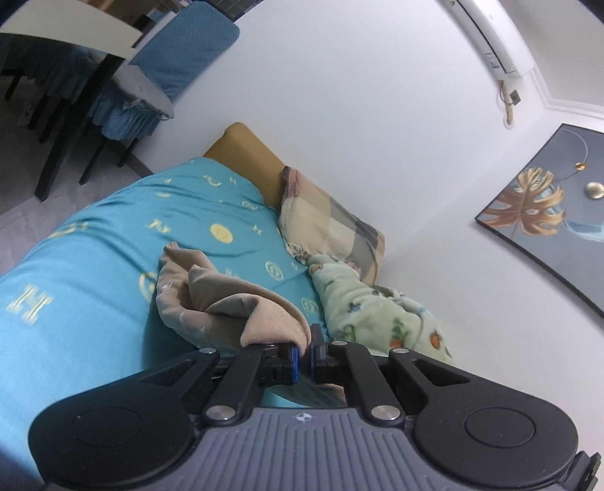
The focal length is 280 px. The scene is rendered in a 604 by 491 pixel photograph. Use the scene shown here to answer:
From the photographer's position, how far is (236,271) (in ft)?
2.06

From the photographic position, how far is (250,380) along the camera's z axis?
0.08 m

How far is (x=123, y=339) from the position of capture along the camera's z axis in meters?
0.27

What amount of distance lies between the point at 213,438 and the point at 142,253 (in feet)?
1.38

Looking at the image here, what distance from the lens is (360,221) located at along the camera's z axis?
54.73 inches

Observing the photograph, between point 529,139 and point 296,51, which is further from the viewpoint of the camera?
point 529,139

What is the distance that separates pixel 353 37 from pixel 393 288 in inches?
52.35

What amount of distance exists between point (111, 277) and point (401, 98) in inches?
57.89

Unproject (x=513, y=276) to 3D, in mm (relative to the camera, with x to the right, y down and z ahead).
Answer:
(855, 55, 915)

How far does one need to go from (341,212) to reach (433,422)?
130.1cm

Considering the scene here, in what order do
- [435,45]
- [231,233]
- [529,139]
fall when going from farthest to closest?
[529,139] → [435,45] → [231,233]

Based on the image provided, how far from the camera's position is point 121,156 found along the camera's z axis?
3.873 feet

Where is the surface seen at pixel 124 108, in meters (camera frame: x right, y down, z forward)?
(-0.642, -0.548, 0.738)

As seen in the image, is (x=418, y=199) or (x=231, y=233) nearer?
(x=231, y=233)

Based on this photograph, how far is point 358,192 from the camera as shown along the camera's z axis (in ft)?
4.71

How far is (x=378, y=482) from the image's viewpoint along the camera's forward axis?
0.125 feet

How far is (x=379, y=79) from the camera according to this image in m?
1.17

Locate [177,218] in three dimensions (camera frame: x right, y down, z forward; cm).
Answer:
(-27.4, -9.5, 55.8)

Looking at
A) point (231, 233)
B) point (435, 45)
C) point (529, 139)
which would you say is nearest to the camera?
point (231, 233)

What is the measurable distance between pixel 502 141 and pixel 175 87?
189.9 centimetres

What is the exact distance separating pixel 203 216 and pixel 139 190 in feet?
0.63

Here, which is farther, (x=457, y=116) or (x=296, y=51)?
(x=457, y=116)

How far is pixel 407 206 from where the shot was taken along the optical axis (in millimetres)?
1492
